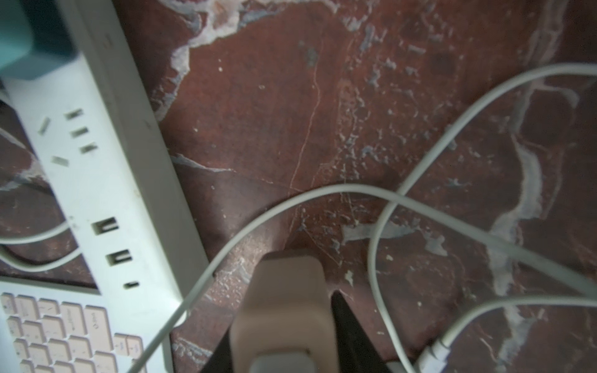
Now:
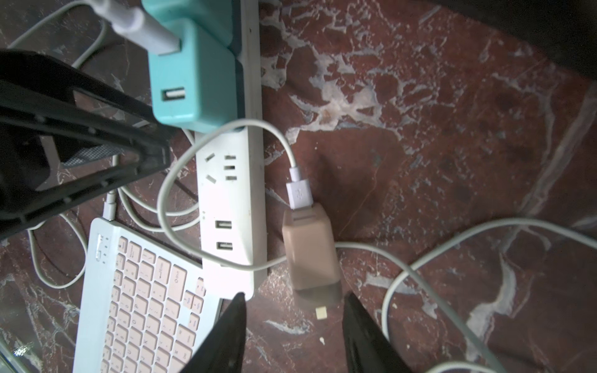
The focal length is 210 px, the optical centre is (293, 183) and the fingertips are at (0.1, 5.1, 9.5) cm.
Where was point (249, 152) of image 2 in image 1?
[103, 97]
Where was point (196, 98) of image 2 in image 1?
out of view
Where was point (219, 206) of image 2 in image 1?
[89, 200]
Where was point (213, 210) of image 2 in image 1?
[84, 209]
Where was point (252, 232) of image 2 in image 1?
[152, 223]
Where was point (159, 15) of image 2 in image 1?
out of view
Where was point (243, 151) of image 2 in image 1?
[91, 98]
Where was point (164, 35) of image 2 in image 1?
out of view
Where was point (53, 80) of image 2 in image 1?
out of view
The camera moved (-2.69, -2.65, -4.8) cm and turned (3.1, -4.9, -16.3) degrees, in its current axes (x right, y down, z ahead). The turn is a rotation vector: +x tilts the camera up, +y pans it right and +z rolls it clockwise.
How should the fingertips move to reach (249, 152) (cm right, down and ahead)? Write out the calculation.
Same point in image 1: (103, 97)
Lens distortion: small
With the camera's turn undone = (103, 97) rotated by (-3.1, 4.9, 16.3) degrees = (164, 72)
Parallax in x = 164 - 249 = -85 px
Pixels from centre = 164 - 293 = -129 px
Depth = (focal length * move right - pixels from centre * move ahead) / parallax = (210 * (-2.69) - (-129) * (-4.8)) / (-85) = (-564.9 - 619.2) / (-85) = -1184.1 / (-85) = 13.9 cm
Right of the camera ≈ -2.9 cm
Down from the camera ≈ -1.9 cm
Offset = (right, down, depth) - fingertips = (-2.9, -1.9, 13.9) - (0.1, 5.1, 9.5) = (-3.0, -7.0, 4.4) cm
Would closing now pinch that exact spot? no
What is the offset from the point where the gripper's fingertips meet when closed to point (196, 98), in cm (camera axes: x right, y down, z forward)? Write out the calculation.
Same point in image 1: out of view, so can't triangulate
Depth ≈ 9.1 cm
Right of the camera ≈ -4.2 cm
Down from the camera ≈ -3.4 cm
Offset = (right, down, depth) - fingertips = (-4.2, -3.4, 9.1) - (0.1, 5.1, 9.5) = (-4.3, -8.5, -0.4) cm
Would closing now pinch that exact spot? no
